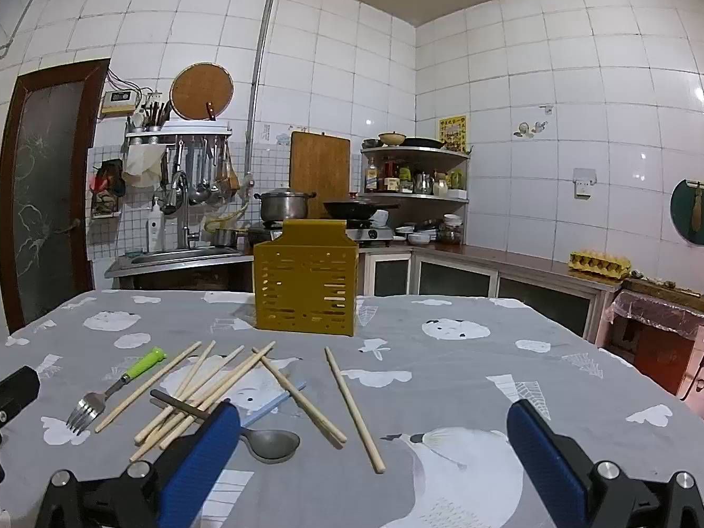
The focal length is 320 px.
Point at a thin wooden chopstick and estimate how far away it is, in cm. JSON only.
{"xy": [366, 437], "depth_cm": 24.7}
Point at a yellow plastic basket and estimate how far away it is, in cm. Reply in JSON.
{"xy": [305, 273], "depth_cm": 45.7}
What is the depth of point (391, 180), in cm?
207.2
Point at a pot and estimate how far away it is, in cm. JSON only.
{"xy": [281, 204], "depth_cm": 147.2}
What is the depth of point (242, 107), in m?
1.511
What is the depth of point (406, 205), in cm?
232.4
